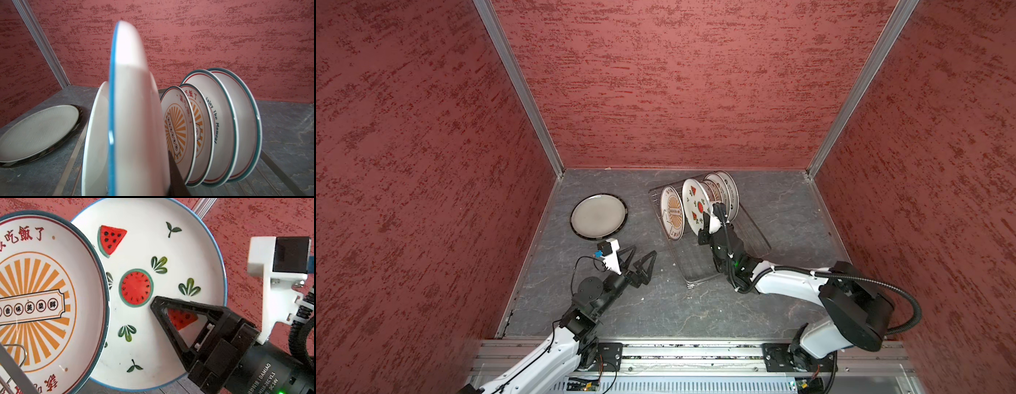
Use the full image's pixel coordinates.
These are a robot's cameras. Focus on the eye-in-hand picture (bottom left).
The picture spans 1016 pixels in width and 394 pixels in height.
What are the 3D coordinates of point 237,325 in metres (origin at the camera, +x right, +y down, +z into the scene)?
(0.066, 0.024, 0.254)

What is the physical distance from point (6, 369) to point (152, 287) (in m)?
0.170

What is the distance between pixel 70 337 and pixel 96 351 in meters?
0.037

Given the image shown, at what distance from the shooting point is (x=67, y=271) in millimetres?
280

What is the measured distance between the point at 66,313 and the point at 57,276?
4.0 centimetres

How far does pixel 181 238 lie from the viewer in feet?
0.994

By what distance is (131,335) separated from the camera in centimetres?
31.0

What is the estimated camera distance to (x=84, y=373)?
0.249 meters

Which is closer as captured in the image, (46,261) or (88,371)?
(88,371)

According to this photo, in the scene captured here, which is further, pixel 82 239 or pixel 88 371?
pixel 82 239

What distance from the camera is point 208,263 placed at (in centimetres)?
29.7

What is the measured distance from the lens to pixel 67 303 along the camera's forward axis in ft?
0.907

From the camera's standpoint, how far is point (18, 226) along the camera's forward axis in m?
0.278

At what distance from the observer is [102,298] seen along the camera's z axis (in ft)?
0.868

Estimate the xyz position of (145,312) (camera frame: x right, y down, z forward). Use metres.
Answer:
(-0.015, 0.018, 0.309)

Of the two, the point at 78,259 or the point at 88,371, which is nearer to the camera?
the point at 88,371

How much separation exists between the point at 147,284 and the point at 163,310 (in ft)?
0.112
